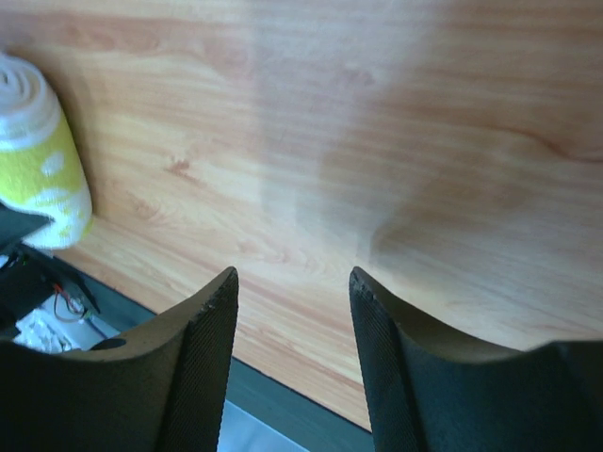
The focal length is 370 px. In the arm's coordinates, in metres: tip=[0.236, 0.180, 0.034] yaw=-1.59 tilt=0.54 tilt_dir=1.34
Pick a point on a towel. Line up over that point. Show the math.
Towel: at (42, 181)
Where the gripper would land: (318, 242)
Offset right in the image ≈ -0.167 m
Offset up in the image ≈ -0.009 m, after correcting for the viewing angle (in raw pixels, the point is above the landing spot)
Image right, in the arm's axes = (cos(yaw), sin(yaw)) = (cos(-1.59), sin(-1.59)) = (-0.019, -1.000)
Image up, in the arm's axes = (-sin(yaw), cos(yaw)) = (1.000, -0.019)
Move = offset right * image right + offset up * image up = -0.167 * (-0.019, -1.000) + (-0.009) * (1.000, -0.019) = (-0.006, 0.167) m
New position = tip + move = (0.236, 0.180) + (-0.006, 0.167) = (0.230, 0.347) m
Length of the move = sqrt((-0.006)^2 + 0.167^2) = 0.167 m
Already lined up (within 0.02 m)? 0.167 >= 0.02, so no
